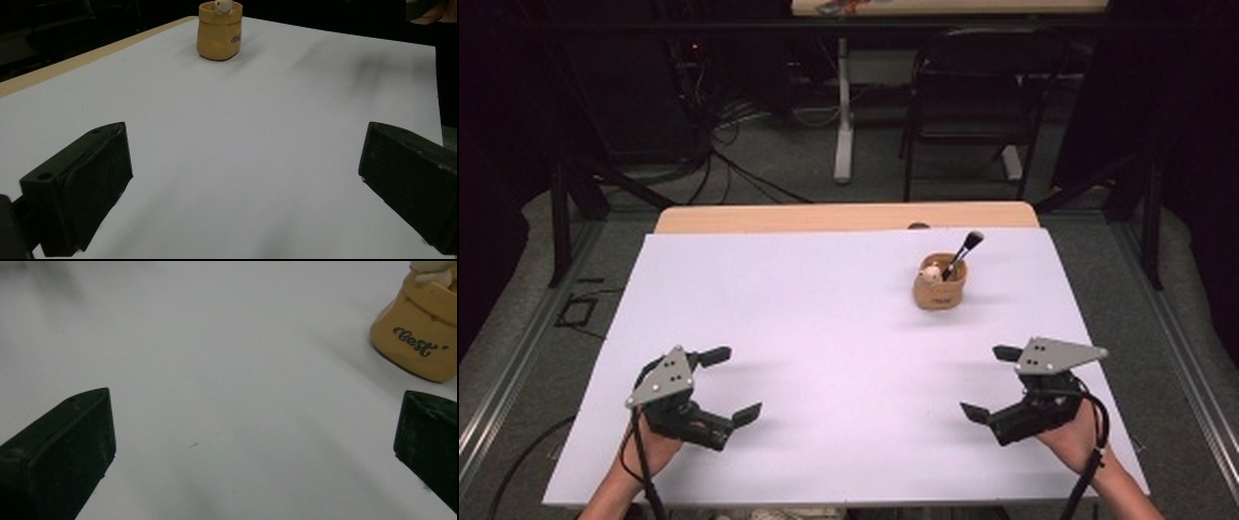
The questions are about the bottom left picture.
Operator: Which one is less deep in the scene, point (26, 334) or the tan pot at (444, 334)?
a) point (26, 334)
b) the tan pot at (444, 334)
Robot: b
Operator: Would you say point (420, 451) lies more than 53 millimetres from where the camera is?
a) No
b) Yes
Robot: b
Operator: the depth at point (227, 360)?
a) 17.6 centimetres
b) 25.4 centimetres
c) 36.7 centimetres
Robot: b
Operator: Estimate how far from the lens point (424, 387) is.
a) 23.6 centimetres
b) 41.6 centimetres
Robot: a
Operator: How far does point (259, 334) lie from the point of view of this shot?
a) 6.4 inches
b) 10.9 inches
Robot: b
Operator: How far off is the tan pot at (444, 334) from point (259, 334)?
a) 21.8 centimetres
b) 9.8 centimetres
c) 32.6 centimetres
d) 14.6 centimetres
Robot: d
